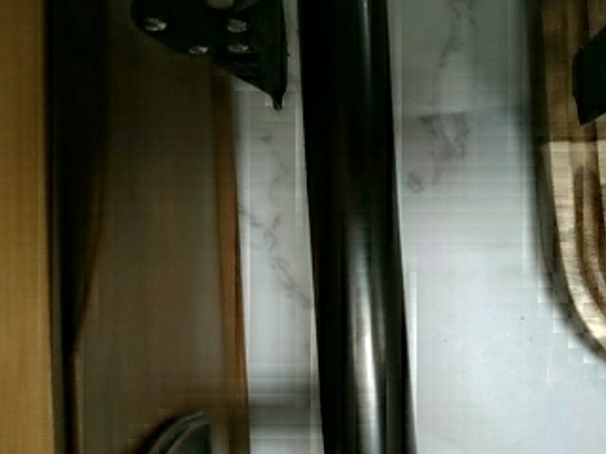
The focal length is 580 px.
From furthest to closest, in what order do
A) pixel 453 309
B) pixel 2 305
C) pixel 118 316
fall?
1. pixel 453 309
2. pixel 118 316
3. pixel 2 305

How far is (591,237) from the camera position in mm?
188

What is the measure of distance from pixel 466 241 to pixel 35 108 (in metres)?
0.153

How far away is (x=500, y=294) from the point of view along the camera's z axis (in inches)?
8.11

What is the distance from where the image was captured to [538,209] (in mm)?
204

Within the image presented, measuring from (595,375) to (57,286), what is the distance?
0.179m

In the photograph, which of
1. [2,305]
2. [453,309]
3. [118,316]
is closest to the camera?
[2,305]

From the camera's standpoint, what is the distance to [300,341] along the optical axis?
21.8 centimetres

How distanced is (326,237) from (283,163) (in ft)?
0.301

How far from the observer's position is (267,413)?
21.7 cm

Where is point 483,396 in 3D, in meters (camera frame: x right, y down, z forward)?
(0.064, 0.060, 0.206)

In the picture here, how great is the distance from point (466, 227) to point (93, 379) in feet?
0.465

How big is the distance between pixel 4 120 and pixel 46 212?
0.017 meters

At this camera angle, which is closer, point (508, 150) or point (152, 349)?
point (152, 349)

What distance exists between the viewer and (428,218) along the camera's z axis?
0.211m

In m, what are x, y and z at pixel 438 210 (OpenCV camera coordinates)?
(0.049, -0.006, 0.210)

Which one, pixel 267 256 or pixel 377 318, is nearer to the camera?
pixel 377 318

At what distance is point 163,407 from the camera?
144 millimetres

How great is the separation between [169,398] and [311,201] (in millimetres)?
61

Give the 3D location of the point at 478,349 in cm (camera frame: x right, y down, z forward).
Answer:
(6.2, 4.3, 20.7)

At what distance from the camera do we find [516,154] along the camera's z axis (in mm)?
206

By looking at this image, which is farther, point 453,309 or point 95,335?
point 453,309

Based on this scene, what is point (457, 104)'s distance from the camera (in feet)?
0.690
